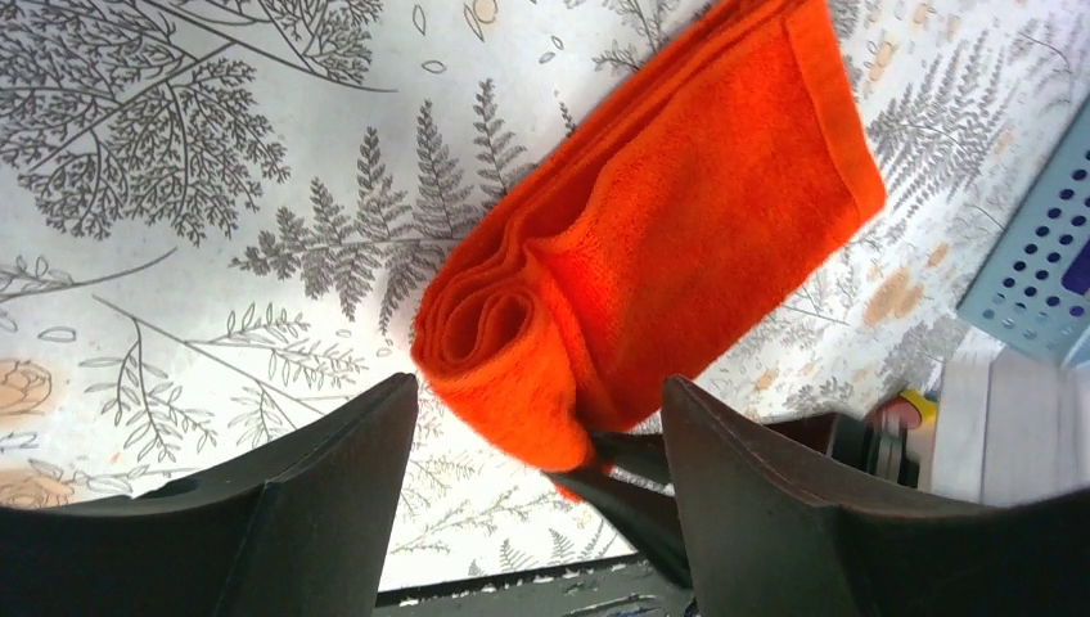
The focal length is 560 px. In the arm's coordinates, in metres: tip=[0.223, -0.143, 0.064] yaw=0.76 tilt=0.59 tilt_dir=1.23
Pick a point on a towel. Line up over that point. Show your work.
Towel: at (694, 219)
Where the gripper would land: (489, 328)
Offset right in the picture ~ 0.100 m
Offset up in the picture ~ 0.006 m
Picture right, in the arm's axes = (cos(yaw), sin(yaw)) = (cos(0.76), sin(0.76)) = (0.725, 0.689)
Picture up, in the arm's axes = (-sin(yaw), cos(yaw)) = (-0.689, 0.725)
Move = offset right * picture right + offset up * picture up = 0.100 * (0.725, 0.689) + 0.006 * (-0.689, 0.725) = (0.068, 0.073) m
Target = tip + move = (0.223, -0.143) + (0.068, 0.073) = (0.291, -0.070) m
Length of the move = sqrt(0.068**2 + 0.073**2) = 0.100 m
Already lined up (within 0.02 m)? 0.100 >= 0.02, so no
